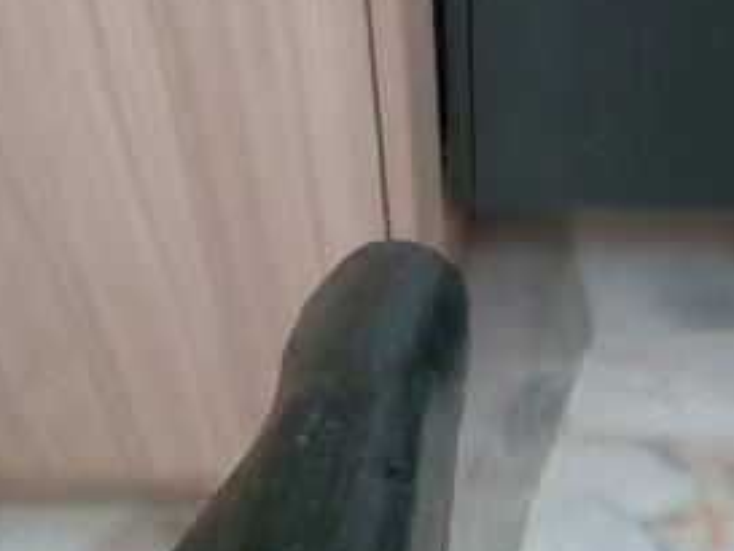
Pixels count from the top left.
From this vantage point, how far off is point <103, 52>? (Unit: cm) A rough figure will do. 58 cm
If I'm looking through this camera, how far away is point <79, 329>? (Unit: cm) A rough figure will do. 71 cm
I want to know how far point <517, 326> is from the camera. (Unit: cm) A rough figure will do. 102 cm
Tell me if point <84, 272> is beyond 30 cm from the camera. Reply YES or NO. YES
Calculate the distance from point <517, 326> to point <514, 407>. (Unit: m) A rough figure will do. 0.10 m
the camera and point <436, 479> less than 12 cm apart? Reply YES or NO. YES
